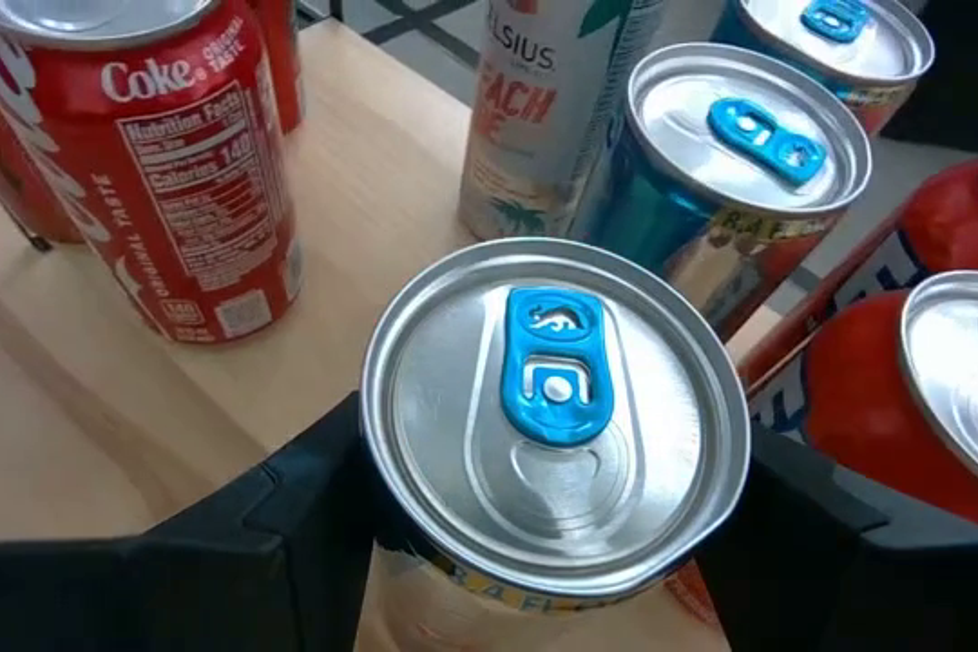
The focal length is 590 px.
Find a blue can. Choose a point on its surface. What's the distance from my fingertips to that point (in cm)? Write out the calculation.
Where the fingertips would meet: at (541, 420), depth ≈ 10.9 cm
Blue can: at (736, 171), depth ≈ 11.0 cm
Ahead = object depth - fingertip depth = 11.0 - 10.9 = 0.1 cm
Right of the fingertips ≈ 3.7 cm
Down from the fingertips ≈ -4.7 cm
Straight-line distance = sqrt(ahead^2 + right^2 + down^2) = sqrt(0.1^2 + 3.7^2 + (-4.7)^2) = 6.0 cm
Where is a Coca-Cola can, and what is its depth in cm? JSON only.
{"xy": [129, 82], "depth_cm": 12.9}
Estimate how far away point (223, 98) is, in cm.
14.3
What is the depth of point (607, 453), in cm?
7.3
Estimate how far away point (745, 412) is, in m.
0.078
